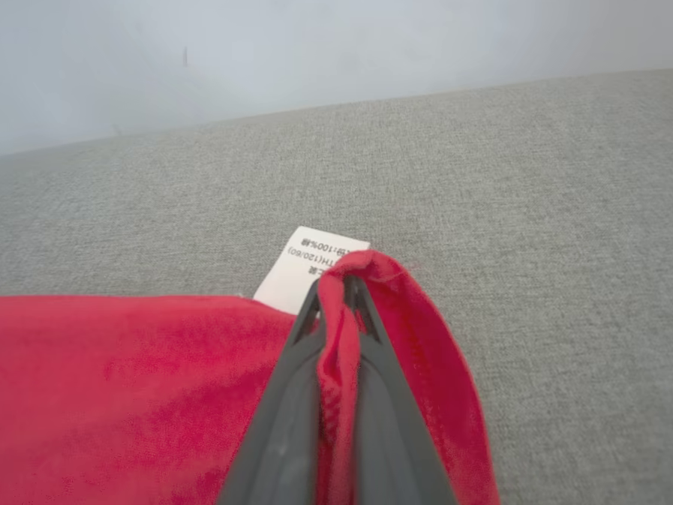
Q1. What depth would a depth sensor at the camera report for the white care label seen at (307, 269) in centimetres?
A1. 15.3

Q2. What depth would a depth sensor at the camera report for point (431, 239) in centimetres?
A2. 15.3

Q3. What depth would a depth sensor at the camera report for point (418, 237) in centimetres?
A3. 15.5

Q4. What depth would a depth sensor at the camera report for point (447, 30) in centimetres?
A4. 34.9

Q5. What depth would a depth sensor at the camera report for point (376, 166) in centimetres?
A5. 19.6

